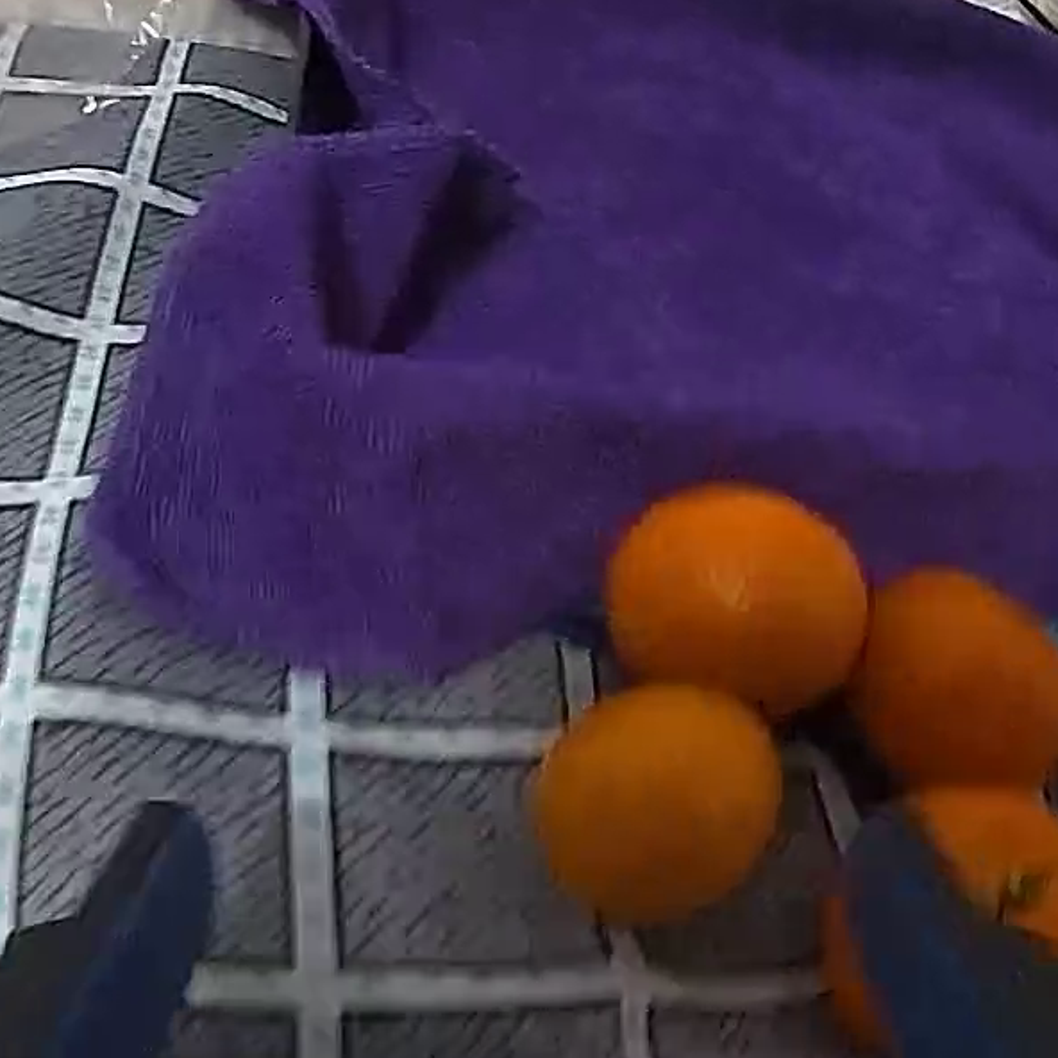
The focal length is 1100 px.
Check this for me: is the small orange fruit at (653, 808) wider than 3 in? Answer yes or no.

No.

Moving the deep purple towel at (653, 211) so it sits at the small orange fruit at (653, 808): farther from the camera, or closer to the camera?

Closer.

Which is it in the photo: is the deep purple towel at (653, 211) up or down from the small orange fruit at (653, 808)?

Up.

